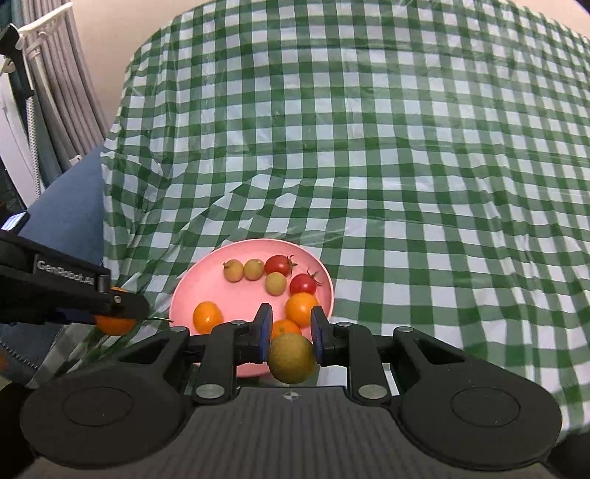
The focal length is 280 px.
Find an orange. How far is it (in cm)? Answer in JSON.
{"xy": [298, 308], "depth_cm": 28.4}
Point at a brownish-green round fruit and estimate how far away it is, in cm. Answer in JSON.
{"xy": [275, 283], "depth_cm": 32.9}
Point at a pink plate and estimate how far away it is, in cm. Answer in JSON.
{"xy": [238, 300], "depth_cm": 33.6}
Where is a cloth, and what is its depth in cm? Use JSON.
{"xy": [412, 142], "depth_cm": 46.6}
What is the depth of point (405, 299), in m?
0.31
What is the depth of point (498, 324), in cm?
24.1
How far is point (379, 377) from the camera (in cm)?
6.2
